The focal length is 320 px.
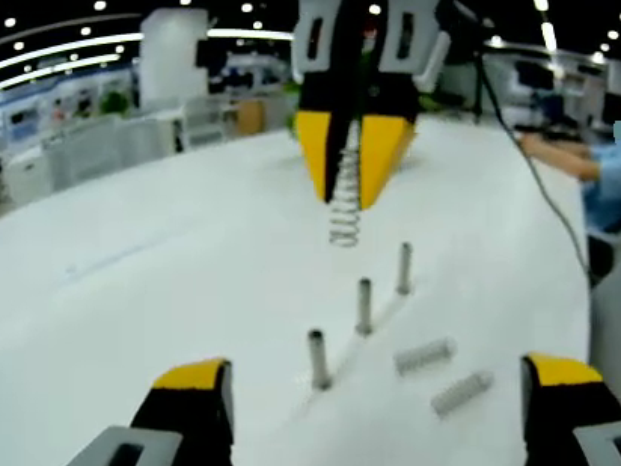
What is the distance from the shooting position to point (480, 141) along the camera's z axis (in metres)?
1.150

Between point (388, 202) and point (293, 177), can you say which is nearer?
point (388, 202)

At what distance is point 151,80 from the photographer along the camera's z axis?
4451mm

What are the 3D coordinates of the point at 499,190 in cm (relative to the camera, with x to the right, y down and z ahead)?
(41.3, -9.1, 61.4)

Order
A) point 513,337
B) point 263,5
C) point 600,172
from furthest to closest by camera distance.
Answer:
point 263,5
point 600,172
point 513,337

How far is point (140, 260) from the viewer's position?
424mm

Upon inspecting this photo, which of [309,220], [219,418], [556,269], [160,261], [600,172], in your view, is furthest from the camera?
[600,172]

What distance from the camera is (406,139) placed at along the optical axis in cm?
14.2

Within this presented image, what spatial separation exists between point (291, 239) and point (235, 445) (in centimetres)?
31.2

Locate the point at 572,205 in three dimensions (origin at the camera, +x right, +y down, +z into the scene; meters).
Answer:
(0.555, -0.051, 0.519)

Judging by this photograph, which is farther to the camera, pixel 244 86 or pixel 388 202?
pixel 244 86

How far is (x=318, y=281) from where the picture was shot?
0.367 meters

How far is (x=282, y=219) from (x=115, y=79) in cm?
543.0

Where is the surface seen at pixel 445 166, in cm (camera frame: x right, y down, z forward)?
(35.5, -17.6, 78.6)

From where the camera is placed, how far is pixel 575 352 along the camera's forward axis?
21.2 cm

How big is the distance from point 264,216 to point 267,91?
5472mm

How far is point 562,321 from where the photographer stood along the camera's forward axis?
0.251 m

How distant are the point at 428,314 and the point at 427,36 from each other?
259mm

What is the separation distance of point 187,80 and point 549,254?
570.7cm

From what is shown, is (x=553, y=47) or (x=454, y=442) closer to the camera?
(x=454, y=442)

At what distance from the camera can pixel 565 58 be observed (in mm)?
3428

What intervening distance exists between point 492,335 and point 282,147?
3.053 feet

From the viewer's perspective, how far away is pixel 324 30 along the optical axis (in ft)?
0.484
